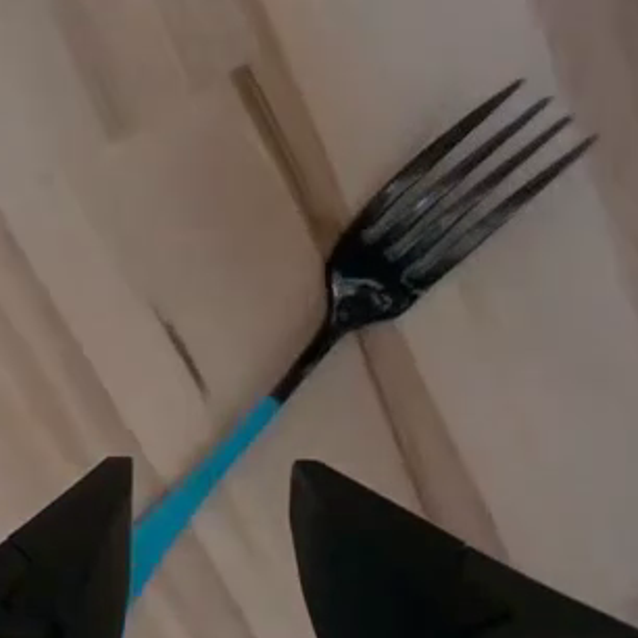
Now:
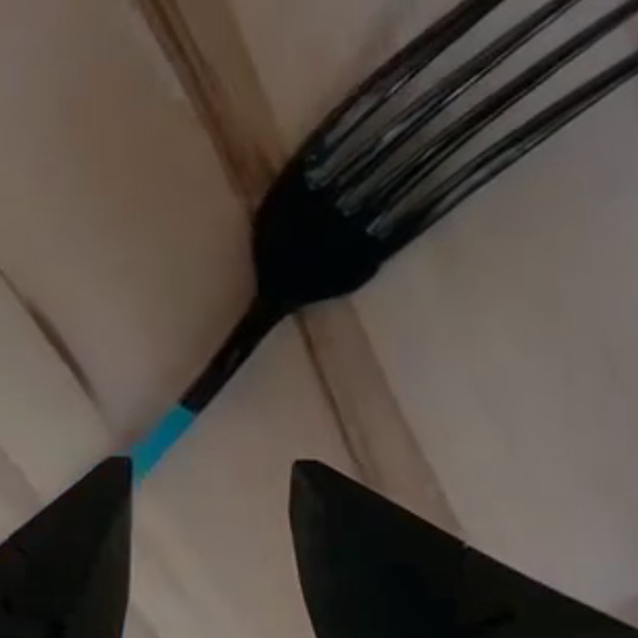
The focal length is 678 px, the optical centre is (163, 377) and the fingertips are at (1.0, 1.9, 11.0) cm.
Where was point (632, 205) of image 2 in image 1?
[598, 260]
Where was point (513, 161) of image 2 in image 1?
[501, 225]
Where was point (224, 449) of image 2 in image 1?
[301, 441]
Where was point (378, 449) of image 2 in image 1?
[421, 446]
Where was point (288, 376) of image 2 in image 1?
[350, 382]
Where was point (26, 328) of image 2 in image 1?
[162, 341]
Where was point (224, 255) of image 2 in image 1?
[302, 286]
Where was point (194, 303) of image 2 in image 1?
[282, 323]
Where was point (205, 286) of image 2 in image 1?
[288, 308]
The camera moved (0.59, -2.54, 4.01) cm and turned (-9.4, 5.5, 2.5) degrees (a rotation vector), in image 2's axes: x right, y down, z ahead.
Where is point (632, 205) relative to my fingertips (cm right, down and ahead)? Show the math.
In image 1: (598, 260)
Lens distortion: small
Without the rotation = (598, 260) rotated by (9.4, -5.5, -2.5) degrees = (520, 133)
Shift in x = 520 − 632 = -112 px
Pixels from centre = 520 − 163 = 357 px
Depth = (focal length × move right − pixels from centre × move ahead) ÷ shift = (678 × 0.59 − 357 × 4.01) ÷ (-112) = (400.02 − 1431.57) ÷ (-112) = -1031.55 ÷ (-112) = 9.2 cm
Right of the camera ≈ 6.5 cm
Down from the camera ≈ -2.4 cm
Offset = (right, down, depth) − fingertips = (6.5, -2.4, 9.2) − (1.0, 1.9, 11.0) = (5.5, -4.3, -1.8) cm
Between the fingers? no
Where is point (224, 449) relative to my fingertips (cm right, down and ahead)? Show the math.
In image 1: (301, 441)
Lens distortion: small
Without the rotation = (301, 441) rotated by (9.4, -5.5, -2.5) degrees = (234, 325)
Shift in y = 325 − 449 = -124 px
Pixels from centre = 325 − 377 = -52 px
Depth = (focal length × move down − pixels from centre × move ahead) ÷ shift = (678 × (-2.54) − (-52) × 4.01) ÷ (-124) = (-1722.12 − (-208.52)) ÷ (-124) = -1513.6 ÷ (-124) = 12.2 cm
Right of the camera = (x − centre x) × depth ÷ focal length = (224 − 163) × 12.2 ÷ 678 = 1.1 cm
Down from the camera = (y − centre y) × depth ÷ focal length = (449 − 377) × 12.2 ÷ 678 = 1.3 cm
Offset = (right, down, depth) − fingertips = (1.1, 1.3, 12.2) − (1.0, 1.9, 11.0) = (0.1, -0.6, 1.2) cm
Between the fingers? maybe
